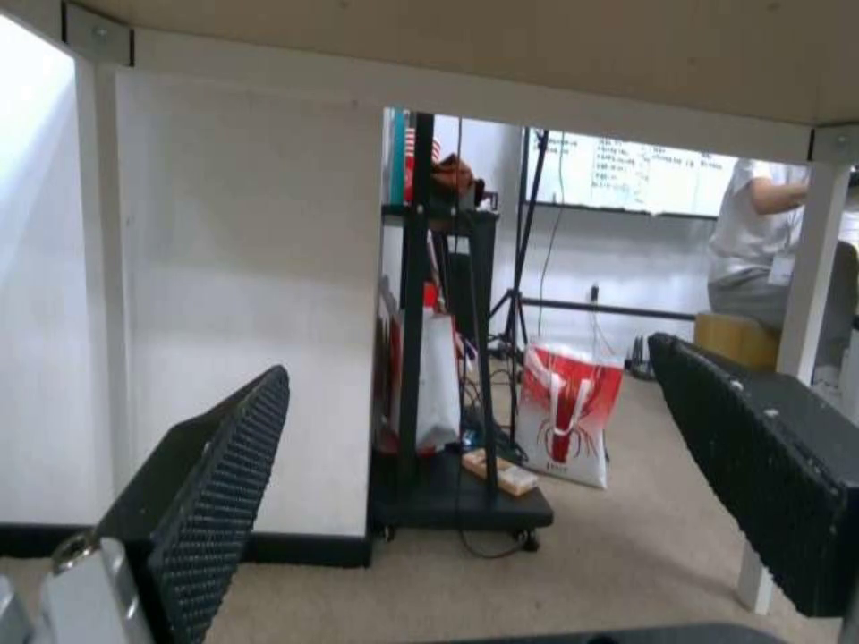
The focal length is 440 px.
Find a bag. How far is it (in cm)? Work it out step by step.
Pixel: (571, 387)
Opposite edges: (519, 407), (607, 420)
Apparent size = sqrt((607 - 519)^2 + (420 - 407)^2) = 89 px
Actual size: about 26.2 cm
Distance from the camera = focal length * actual size / apparent size = 440 * 26.2 / 89 = 129.5 cm
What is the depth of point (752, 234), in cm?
177.9
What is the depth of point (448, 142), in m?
2.560
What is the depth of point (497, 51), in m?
0.579
